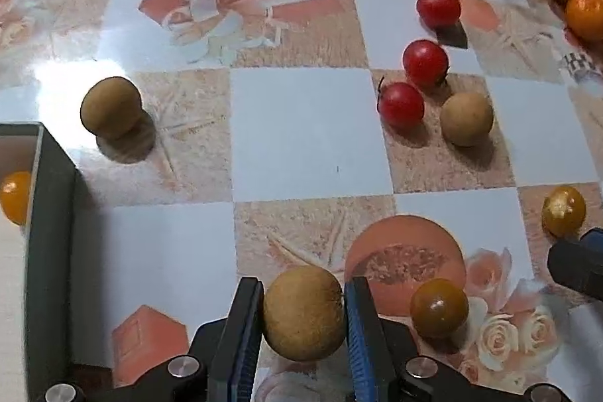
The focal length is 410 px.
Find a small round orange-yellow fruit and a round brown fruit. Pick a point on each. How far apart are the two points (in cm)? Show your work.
Small round orange-yellow fruit: at (14, 187), depth: about 12.7 cm
Round brown fruit: at (305, 325), depth: about 10.1 cm
Gap in the image plane: about 11.6 cm
Depth gap = 12.7 - 10.1 = 2.6 cm
Distance = sqrt(gap in the image plane^2 + depth gap^2) = sqrt(11.6^2 + 2.6^2) = 11.9 cm
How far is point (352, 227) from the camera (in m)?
0.162
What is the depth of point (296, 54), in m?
0.188
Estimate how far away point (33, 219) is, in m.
0.110
